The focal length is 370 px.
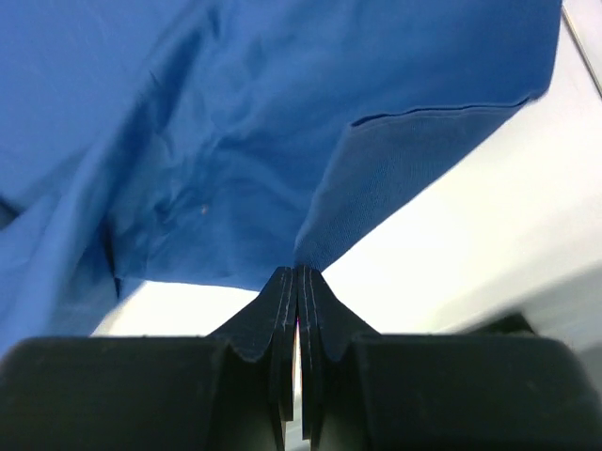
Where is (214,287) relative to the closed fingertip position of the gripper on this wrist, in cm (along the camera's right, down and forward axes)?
(-8.4, 4.6, 23.5)

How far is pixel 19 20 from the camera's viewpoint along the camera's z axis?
28.7cm

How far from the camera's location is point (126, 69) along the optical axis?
0.293m

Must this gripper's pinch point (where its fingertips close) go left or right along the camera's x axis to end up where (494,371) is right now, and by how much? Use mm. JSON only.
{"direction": "right", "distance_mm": 19}

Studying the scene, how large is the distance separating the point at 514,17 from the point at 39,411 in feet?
1.003

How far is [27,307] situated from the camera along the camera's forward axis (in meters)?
0.338

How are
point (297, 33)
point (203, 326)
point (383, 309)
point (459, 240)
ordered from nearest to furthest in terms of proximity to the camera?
point (297, 33), point (459, 240), point (383, 309), point (203, 326)

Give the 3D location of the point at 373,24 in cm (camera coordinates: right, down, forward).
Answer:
(5.4, -14.4, 26.5)

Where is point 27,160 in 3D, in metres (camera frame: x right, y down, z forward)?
(-0.257, -0.061, 0.347)

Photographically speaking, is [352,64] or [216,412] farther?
[352,64]

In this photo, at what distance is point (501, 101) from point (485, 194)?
0.238 feet

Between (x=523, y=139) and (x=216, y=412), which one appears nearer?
(x=216, y=412)

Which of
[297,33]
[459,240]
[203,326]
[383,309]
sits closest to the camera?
[297,33]

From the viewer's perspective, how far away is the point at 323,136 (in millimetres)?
303

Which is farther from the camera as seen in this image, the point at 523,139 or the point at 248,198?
the point at 248,198

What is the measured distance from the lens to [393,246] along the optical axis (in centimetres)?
33.4

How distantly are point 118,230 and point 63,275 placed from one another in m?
0.060

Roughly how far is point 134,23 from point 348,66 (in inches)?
6.47

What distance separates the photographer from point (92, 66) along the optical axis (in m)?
0.296

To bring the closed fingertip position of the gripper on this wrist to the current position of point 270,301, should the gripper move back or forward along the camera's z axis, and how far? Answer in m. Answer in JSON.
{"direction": "back", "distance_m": 0.048}

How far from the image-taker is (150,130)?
316 millimetres

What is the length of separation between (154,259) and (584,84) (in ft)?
1.261

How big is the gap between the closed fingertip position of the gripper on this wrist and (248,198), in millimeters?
202

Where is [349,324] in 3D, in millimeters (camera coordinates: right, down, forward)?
(12, 23, 85)

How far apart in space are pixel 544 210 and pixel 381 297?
158 mm

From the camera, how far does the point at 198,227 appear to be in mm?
358

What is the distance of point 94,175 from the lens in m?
0.305
